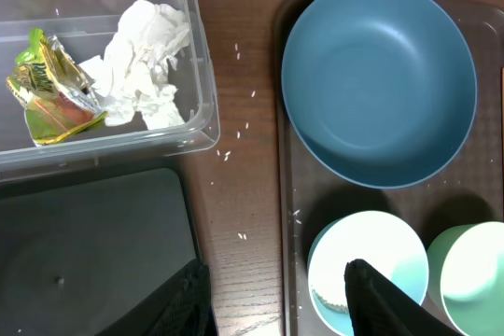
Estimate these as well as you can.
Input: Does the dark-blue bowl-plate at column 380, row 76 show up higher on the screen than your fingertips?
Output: Yes.
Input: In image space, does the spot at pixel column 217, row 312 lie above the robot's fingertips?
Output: No.
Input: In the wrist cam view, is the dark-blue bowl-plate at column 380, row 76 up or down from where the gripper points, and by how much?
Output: 17 mm up.
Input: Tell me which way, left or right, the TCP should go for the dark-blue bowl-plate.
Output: Right.
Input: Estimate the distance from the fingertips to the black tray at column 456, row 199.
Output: 329 mm.
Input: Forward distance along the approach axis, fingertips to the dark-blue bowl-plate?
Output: 275 mm.
